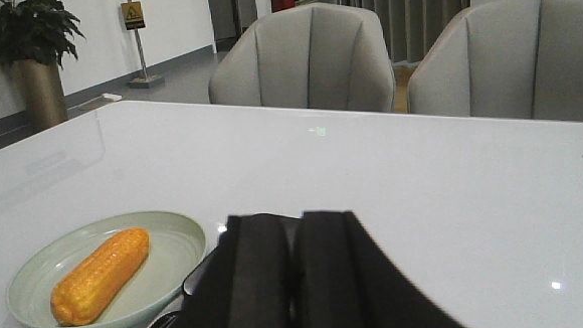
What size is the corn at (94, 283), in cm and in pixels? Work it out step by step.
Real size: about 12.6 cm
Opposite edges: (58, 320), (147, 231)
Size in pixels = sqrt((147 - 58)^2 + (320 - 231)^2) = 126 px
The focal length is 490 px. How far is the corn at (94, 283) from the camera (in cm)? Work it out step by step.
Distance from the camera = focal length * real size / size in pixels = 490 * 12.6 / 126 = 49.0 cm
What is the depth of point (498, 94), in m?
1.08
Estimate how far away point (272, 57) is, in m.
1.30
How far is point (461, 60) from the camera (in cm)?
109.3
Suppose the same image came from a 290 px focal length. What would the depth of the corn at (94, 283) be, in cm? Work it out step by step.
Distance from the camera = focal length * real size / size in pixels = 290 * 12.6 / 126 = 29.0 cm
